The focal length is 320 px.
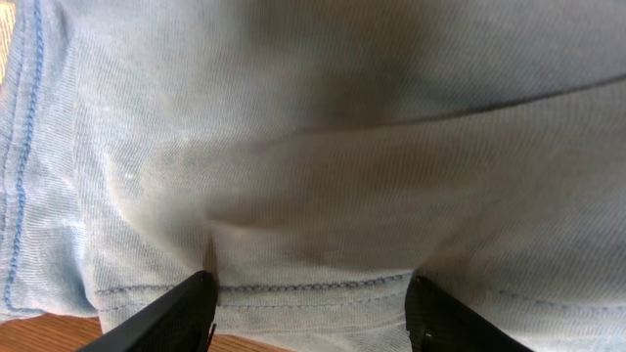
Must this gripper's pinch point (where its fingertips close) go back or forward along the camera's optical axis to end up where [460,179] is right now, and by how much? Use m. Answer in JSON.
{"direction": "back", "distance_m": 0.018}

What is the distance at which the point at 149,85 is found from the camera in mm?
85

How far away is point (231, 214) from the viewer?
9.2cm

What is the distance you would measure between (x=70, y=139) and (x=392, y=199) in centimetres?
9.5

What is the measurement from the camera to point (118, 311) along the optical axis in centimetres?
10.7

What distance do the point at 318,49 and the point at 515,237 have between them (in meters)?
0.07

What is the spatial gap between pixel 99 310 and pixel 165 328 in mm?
63

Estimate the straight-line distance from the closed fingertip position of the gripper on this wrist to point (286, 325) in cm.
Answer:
1.6

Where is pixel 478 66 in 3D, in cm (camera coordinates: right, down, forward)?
(3.8, -2.5, 7.2)

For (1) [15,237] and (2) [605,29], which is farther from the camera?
(1) [15,237]

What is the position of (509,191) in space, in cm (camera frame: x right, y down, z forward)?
(4.7, 0.3, 7.6)

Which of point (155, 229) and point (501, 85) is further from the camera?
point (155, 229)

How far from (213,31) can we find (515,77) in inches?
2.81

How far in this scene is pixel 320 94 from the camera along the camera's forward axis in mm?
78

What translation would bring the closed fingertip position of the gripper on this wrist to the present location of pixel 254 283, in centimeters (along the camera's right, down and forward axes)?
(-1.7, -0.1, 0.3)

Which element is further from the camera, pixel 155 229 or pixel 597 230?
pixel 155 229

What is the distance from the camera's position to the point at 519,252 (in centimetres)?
8.0

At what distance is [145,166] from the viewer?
0.304 feet

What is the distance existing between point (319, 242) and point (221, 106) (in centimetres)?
4.6

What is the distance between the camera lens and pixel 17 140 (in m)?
0.10

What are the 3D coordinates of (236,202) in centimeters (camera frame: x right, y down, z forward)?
(-2.2, 0.7, 9.0)

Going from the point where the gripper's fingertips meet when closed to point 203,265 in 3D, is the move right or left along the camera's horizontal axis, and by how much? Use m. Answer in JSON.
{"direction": "left", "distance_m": 0.034}

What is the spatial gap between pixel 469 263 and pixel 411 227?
0.02 m

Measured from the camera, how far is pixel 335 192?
83mm

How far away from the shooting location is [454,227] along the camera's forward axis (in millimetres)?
83
